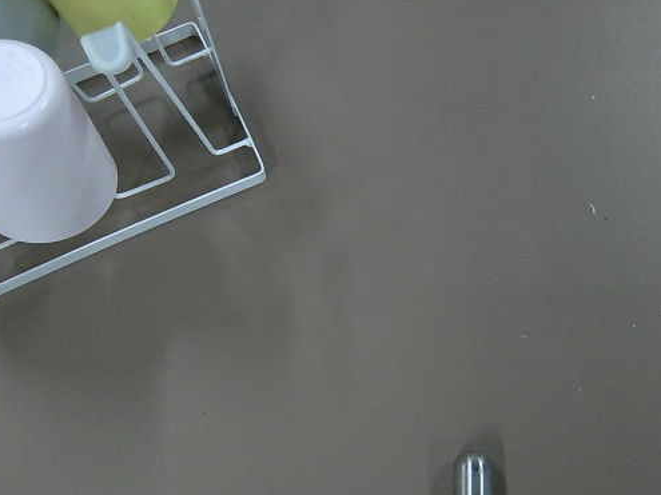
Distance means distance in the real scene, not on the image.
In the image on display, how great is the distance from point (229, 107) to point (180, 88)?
0.128 ft

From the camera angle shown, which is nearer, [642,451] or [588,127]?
[642,451]

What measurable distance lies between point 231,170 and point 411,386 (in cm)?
19.5

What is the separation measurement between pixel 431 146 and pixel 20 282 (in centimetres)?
29.7

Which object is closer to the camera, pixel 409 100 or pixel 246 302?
pixel 246 302

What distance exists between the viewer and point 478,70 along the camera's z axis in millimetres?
467

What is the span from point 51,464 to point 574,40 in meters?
0.472

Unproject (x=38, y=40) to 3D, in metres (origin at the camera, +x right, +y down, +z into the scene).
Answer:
(-0.168, -0.119, 0.367)

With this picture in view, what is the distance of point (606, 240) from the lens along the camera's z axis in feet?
1.398

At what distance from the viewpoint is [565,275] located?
419mm

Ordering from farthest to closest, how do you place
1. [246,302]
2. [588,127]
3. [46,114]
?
[588,127], [246,302], [46,114]

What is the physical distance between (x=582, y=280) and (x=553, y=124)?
0.387ft

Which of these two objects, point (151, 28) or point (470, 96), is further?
point (470, 96)

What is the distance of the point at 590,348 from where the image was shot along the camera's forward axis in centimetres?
40.4

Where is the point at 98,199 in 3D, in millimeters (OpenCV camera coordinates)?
(-127, -26, 344)

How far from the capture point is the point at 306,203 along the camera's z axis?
1.435 ft

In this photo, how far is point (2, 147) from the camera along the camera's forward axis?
0.925ft

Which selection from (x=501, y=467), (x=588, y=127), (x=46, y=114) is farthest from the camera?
(x=588, y=127)

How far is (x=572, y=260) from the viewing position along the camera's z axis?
422 millimetres

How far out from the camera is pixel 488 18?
48.0 centimetres

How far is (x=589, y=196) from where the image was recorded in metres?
0.436

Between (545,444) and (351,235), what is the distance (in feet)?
0.612

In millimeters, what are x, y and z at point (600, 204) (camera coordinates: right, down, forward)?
(190, -30, 434)
